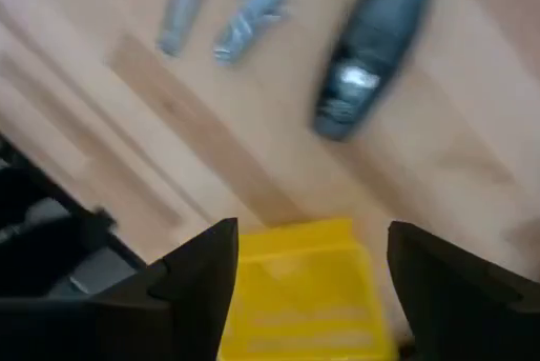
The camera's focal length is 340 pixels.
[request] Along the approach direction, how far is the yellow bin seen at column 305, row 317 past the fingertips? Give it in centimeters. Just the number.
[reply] 15.1
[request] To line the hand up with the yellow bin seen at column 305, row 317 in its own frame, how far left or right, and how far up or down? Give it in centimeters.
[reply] 1.1 right / 17.9 down
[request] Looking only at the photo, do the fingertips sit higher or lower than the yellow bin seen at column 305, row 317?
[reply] higher
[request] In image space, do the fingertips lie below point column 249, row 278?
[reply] no
